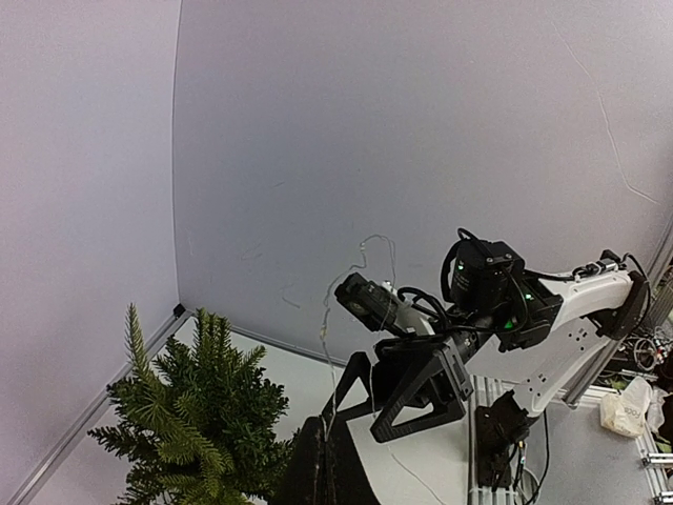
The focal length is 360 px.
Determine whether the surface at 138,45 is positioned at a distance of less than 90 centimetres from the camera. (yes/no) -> Yes
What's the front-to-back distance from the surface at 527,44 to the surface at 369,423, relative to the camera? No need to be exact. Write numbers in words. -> Twenty centimetres
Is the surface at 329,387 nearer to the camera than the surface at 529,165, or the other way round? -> The surface at 529,165
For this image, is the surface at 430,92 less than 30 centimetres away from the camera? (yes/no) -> No
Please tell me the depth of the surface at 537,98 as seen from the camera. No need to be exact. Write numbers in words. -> Forty-nine centimetres
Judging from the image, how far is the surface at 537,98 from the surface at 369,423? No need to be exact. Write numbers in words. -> Sixty-eight centimetres
